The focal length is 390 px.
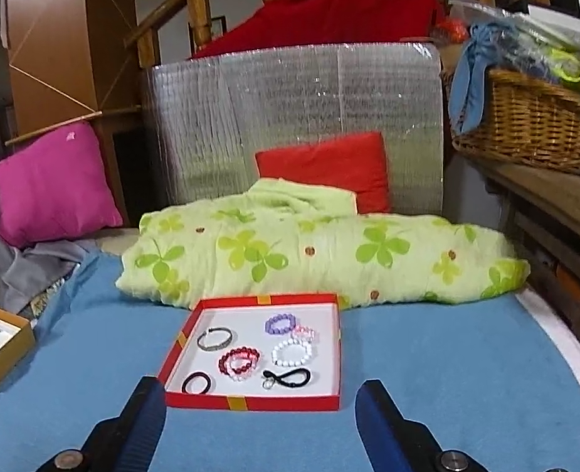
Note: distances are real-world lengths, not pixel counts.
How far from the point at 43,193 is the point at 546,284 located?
155.2 centimetres

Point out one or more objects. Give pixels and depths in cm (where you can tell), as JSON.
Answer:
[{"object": "dark ring", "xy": [196, 383]}, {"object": "red bracelet", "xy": [239, 359]}, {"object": "red tray", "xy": [261, 403], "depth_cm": 47.4}, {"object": "purple bracelet", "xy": [279, 324]}, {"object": "grey bracelet", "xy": [215, 337]}, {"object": "white bead bracelet", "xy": [292, 353]}]

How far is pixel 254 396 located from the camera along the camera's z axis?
0.471m

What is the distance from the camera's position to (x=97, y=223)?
1.001 meters

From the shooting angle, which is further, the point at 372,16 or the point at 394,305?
the point at 372,16

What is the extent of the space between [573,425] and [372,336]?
0.369 m

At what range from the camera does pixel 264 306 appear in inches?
28.50

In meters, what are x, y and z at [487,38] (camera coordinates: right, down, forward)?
(0.451, -0.458, 0.711)

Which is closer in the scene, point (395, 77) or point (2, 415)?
point (2, 415)

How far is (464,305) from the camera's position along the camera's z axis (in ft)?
2.253

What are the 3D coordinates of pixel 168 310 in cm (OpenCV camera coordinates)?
(-25.3, 15.3, 76.8)

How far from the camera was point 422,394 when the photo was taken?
1.597 ft

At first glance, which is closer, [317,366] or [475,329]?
[317,366]

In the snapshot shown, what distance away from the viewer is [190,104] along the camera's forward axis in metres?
1.241

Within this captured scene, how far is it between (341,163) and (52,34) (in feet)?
3.506

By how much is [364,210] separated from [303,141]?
1.061ft

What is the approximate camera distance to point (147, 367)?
58.6 cm

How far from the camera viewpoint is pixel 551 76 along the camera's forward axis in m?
0.644
